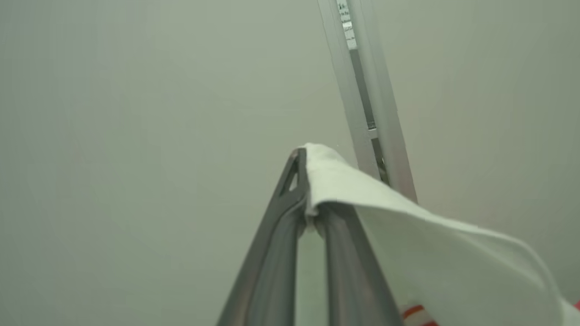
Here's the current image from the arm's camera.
### How far off is the spot at pixel 200,233 from whoever took this picture? No need to be exact.
43 cm or so.

### Give the depth of the spot at pixel 171,202 relative to the camera. No need to be exact.
It's roughly 42 cm from the lens.

### Say the depth of the spot at pixel 487,114. No need to be exact.
43 cm.

### Straight-line distance, the spot at pixel 200,233 to the spot at pixel 171,202? No need to be exact.
Approximately 7 cm.

### Looking at this photo, what's the depth of the spot at pixel 443,174? No need to be exact.
The depth is 43 cm.

### At what distance from the camera does the spot at pixel 428,21 appear? No need to be exact.
Maybe 42 cm.

### distance from the spot at pixel 428,21 to the spot at pixel 443,174? No need to be exact.
Best guess: 26 cm.

